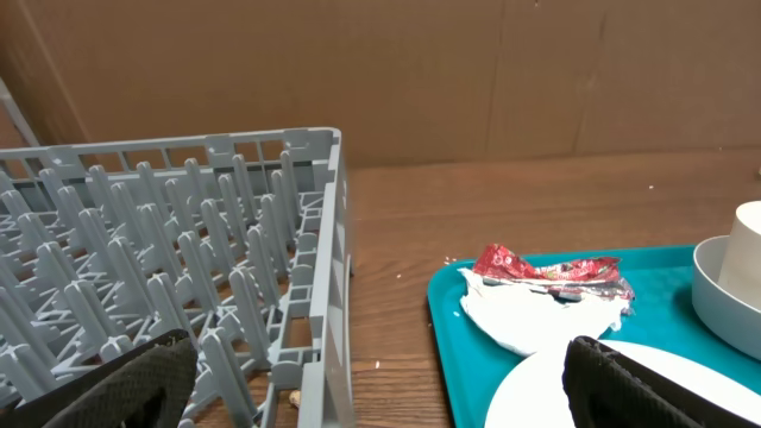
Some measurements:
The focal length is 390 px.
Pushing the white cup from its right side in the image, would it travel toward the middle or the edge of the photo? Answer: the middle
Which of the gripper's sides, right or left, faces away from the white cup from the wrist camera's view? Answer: left
